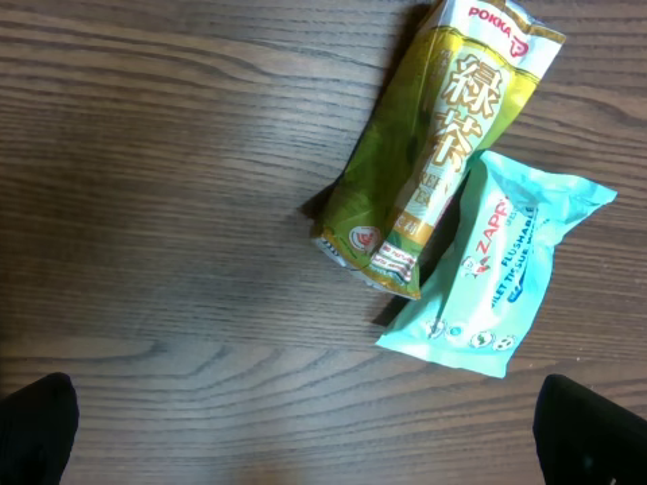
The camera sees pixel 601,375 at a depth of 30.0 cm.
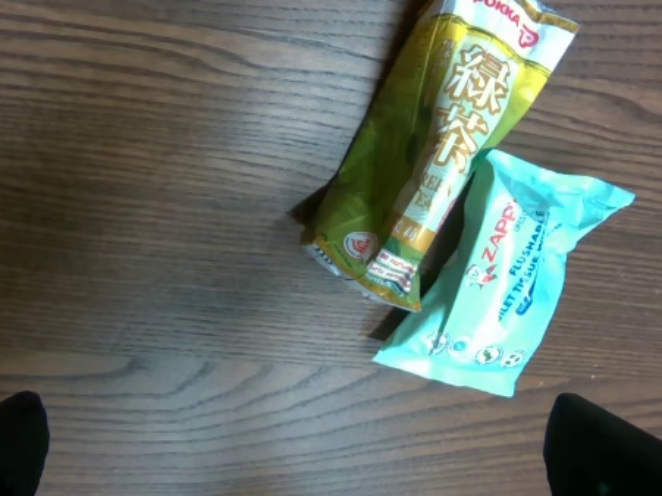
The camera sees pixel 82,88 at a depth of 20.1 cm.
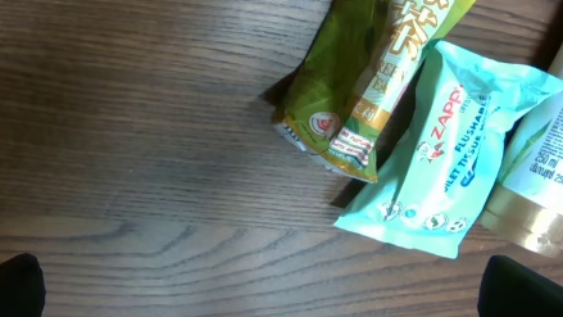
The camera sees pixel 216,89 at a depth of 22.5 cm.
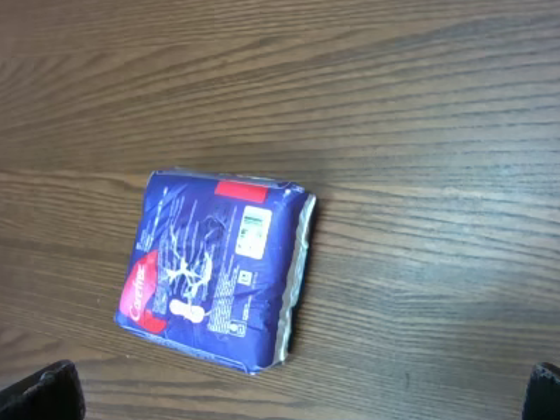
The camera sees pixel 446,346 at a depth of 30.0 cm.
